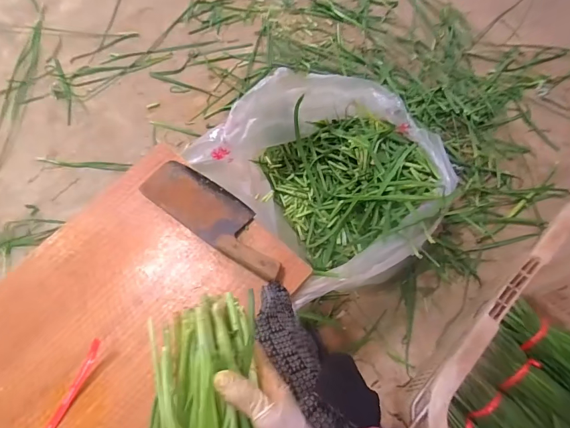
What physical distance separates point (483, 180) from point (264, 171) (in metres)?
0.540

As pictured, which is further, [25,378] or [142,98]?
[142,98]

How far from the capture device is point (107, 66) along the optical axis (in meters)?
1.160

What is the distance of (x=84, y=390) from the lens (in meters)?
0.510

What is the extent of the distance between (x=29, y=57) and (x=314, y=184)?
1.000 metres

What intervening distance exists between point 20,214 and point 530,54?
149.3 cm

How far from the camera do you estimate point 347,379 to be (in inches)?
20.88

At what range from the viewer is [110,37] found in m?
1.201

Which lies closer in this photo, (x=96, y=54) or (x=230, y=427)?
(x=230, y=427)

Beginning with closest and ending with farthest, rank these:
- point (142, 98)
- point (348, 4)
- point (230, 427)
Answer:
point (230, 427)
point (142, 98)
point (348, 4)

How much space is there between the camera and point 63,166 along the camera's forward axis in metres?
1.034

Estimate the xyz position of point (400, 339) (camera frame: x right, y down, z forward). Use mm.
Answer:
(255, 279, 821)

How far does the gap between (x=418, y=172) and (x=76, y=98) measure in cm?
97.4

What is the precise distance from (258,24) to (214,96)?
28.6 centimetres

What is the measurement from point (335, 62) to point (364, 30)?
0.169m

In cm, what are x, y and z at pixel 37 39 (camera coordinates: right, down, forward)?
(-78.4, -55.1, 122.8)

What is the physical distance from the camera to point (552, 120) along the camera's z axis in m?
1.037

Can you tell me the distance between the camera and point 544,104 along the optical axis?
1041mm

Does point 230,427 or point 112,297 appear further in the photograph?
point 112,297

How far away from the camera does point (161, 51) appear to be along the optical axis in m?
1.153

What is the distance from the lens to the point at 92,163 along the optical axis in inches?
39.44

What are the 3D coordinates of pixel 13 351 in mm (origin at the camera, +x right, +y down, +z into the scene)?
(-397, 201, 538)

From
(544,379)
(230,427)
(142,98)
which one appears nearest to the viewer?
(230,427)
